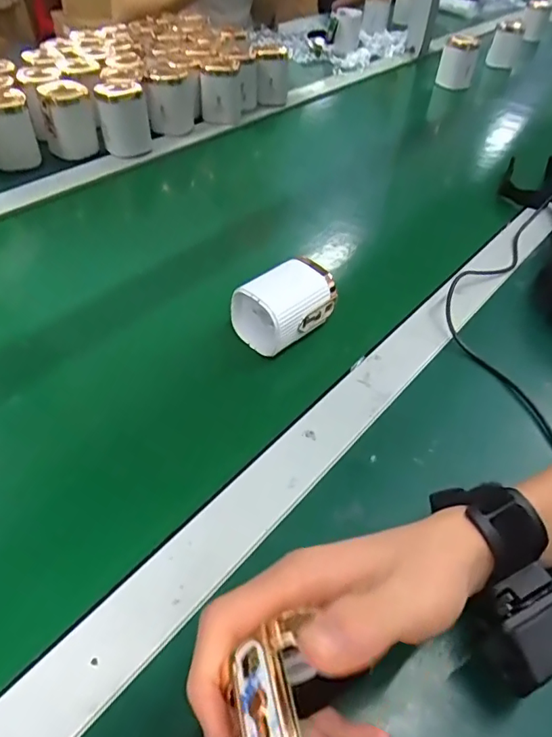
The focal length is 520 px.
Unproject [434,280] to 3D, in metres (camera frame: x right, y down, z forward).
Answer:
(0.249, -0.138, 0.812)

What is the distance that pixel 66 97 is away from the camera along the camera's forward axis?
1.950ft

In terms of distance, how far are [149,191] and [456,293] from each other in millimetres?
444

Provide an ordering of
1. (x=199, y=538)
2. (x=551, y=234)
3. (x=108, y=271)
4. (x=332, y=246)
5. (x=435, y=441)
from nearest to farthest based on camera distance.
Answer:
(x=199, y=538) → (x=435, y=441) → (x=551, y=234) → (x=108, y=271) → (x=332, y=246)

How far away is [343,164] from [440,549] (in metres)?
0.657

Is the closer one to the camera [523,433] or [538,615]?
[538,615]

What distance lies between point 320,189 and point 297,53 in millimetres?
380

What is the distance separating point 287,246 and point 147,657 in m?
0.704

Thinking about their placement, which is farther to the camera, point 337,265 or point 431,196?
point 337,265

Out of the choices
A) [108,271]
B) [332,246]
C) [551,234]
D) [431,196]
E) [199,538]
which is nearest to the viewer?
[199,538]

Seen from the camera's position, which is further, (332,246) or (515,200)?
(332,246)

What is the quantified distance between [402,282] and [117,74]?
509mm

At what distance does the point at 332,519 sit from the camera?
13.05 inches

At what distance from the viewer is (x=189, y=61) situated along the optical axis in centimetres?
71.4

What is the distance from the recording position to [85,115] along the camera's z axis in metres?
0.624

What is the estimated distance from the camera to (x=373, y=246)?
82.2 centimetres

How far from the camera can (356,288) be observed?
2.971ft

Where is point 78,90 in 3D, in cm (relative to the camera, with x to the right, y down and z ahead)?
(-23.2, -32.7, 61.1)

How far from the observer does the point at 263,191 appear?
827 mm

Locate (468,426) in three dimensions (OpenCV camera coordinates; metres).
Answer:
(0.142, 0.043, 0.383)

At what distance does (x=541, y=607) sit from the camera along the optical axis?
0.841ft

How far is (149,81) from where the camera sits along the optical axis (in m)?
0.660

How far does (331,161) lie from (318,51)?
382mm
